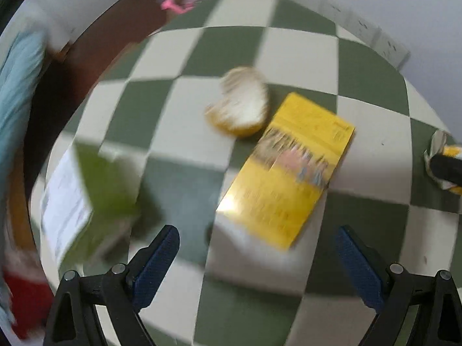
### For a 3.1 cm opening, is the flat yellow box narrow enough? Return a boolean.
false

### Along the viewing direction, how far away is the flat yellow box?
Approximately 14.5 cm.

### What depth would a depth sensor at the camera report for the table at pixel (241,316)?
Looks like 13.3 cm.

